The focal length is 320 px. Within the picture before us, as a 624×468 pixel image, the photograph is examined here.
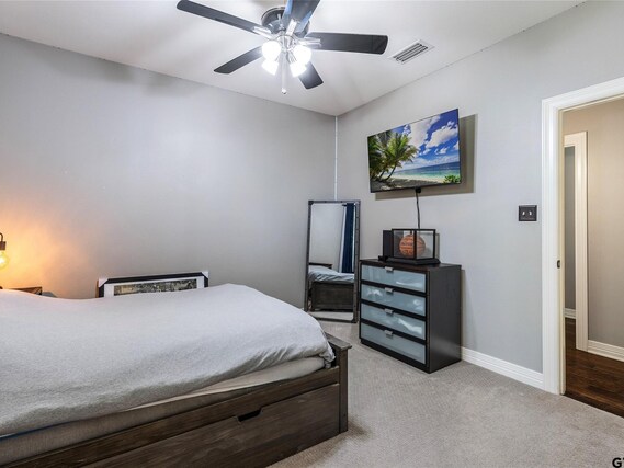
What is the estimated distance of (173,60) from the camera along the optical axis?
290cm

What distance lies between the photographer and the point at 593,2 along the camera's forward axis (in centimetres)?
204

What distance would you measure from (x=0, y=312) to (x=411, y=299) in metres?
2.53

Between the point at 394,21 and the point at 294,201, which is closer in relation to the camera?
the point at 394,21

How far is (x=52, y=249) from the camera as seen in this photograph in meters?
2.71

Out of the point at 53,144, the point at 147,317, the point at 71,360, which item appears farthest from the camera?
the point at 53,144

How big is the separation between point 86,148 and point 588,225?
15.2 feet

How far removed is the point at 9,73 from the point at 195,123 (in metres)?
1.42

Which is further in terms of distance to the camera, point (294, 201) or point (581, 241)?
point (294, 201)

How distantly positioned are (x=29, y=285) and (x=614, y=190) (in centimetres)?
508

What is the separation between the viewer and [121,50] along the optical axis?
275 centimetres

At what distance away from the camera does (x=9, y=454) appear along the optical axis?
1.05m

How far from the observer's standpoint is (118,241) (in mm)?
2969

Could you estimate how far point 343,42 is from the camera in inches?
77.6

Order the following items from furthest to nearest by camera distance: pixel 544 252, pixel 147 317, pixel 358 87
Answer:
pixel 358 87 > pixel 544 252 > pixel 147 317

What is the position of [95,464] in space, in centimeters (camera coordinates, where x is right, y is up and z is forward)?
(-77, -82, 115)

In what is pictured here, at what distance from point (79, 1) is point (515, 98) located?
3.17 meters

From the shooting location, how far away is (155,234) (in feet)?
10.3

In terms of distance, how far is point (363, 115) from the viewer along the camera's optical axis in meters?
3.90

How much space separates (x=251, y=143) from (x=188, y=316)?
244cm

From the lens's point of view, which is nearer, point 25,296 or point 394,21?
point 25,296

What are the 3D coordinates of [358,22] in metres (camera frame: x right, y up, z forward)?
(0.33, 1.52, 2.29)

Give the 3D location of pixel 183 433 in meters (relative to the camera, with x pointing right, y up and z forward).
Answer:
(-0.53, -0.82, 1.32)
